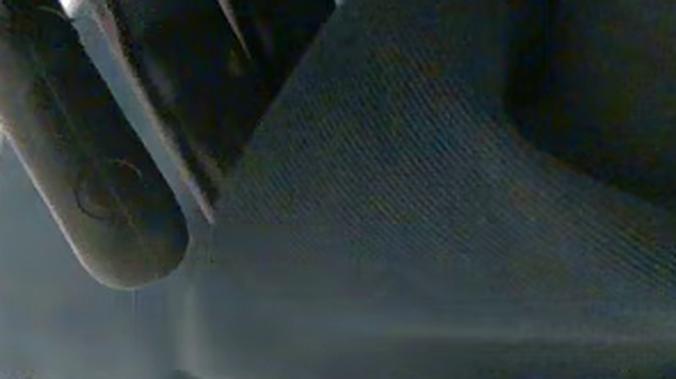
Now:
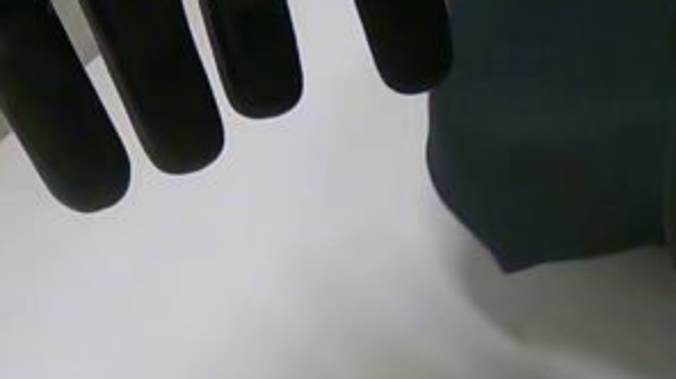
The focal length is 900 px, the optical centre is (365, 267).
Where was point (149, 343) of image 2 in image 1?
out of view
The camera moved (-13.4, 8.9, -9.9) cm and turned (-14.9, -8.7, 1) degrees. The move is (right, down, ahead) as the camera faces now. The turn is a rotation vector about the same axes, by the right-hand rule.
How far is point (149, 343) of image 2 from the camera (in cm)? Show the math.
Same point in image 1: out of view, so can't triangulate
Depth ~ 35.7 cm
